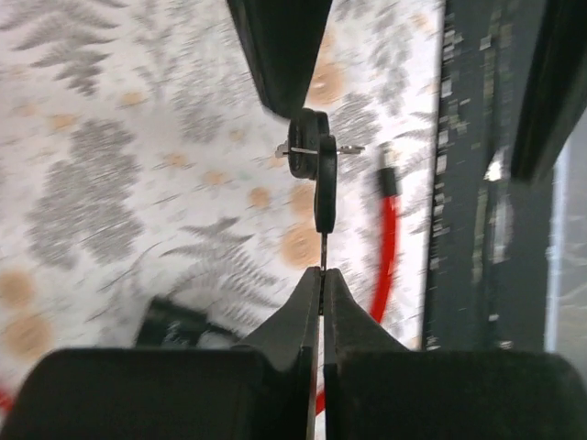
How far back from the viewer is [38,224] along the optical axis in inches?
13.46

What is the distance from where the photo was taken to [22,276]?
0.34m

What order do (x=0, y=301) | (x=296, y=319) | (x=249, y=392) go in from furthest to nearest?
(x=0, y=301) > (x=296, y=319) > (x=249, y=392)

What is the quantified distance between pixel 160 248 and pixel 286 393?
31.8 cm

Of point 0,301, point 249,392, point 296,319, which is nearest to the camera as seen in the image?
point 249,392

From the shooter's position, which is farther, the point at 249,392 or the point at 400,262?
the point at 400,262

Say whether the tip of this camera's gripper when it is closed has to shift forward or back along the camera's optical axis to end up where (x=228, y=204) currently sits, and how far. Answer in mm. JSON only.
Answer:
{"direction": "forward", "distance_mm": 200}

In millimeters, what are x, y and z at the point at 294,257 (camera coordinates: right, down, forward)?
(2, 33, 351)

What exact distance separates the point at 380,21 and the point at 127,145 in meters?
0.25

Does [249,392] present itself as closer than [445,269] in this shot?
Yes

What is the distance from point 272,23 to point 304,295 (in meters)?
0.07

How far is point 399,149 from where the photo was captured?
1.164 feet

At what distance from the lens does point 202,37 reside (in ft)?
1.14

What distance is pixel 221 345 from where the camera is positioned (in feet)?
1.13

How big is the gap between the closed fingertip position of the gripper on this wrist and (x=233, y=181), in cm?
21.6

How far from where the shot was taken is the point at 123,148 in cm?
34.5

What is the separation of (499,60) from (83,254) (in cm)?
41.1

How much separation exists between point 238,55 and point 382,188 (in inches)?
6.71

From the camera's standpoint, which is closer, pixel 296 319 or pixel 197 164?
pixel 296 319

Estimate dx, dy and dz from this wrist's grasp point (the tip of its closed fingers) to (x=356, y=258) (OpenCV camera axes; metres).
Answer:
(0.046, 0.014, 0.205)

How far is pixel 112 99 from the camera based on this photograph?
13.55 inches

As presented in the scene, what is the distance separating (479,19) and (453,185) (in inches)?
6.27

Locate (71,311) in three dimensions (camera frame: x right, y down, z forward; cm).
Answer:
(-18.3, 7.6, 34.3)

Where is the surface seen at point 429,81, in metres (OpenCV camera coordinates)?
(0.126, -0.129, 0.356)

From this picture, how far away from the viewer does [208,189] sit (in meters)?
0.35

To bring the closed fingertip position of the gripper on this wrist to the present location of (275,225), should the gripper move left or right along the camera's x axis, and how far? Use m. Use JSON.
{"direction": "left", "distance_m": 0.026}

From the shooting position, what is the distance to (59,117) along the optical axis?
343 millimetres
